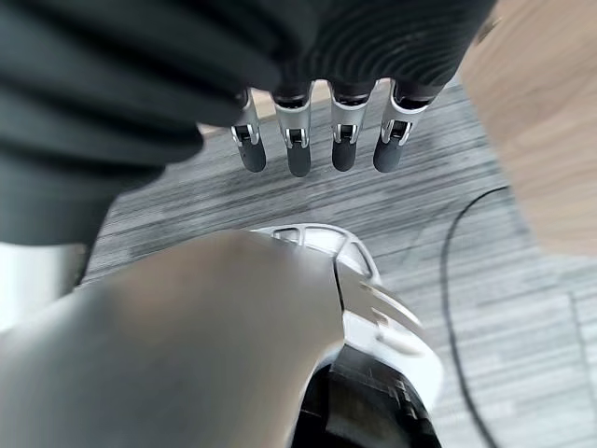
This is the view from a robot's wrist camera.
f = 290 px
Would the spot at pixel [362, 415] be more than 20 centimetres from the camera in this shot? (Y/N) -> N
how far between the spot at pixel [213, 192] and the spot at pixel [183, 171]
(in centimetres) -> The Euclidean distance from the spot at pixel [213, 192] to the spot at pixel [183, 171] measures 8 centimetres.
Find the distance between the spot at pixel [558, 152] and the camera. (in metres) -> From the viewpoint of this photo, the spot at pixel [558, 152] is 0.44 metres away.
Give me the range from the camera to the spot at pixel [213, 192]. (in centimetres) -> The camera is separated from the spot at pixel [213, 192] by 63 centimetres.
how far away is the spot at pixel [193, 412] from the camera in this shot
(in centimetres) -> The spot at pixel [193, 412] sits 9 centimetres from the camera.
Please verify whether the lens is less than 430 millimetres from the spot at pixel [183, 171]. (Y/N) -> N
